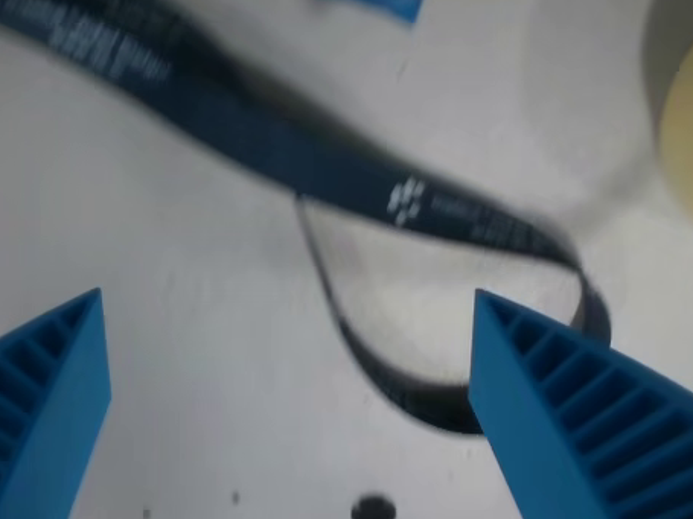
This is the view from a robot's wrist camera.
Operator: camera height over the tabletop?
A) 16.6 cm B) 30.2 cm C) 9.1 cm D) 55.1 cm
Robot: B
